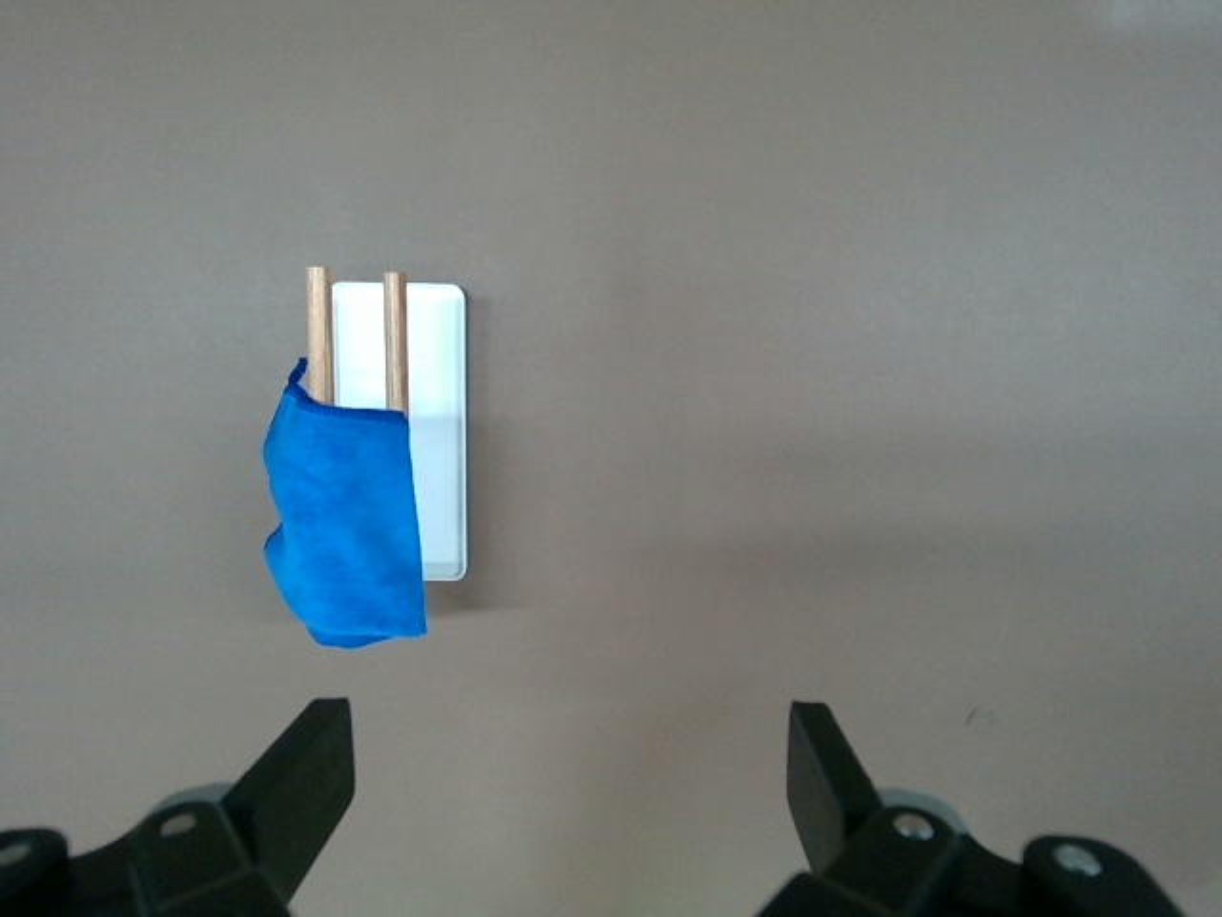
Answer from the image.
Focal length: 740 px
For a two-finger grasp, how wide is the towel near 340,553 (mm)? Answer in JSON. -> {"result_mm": 82}
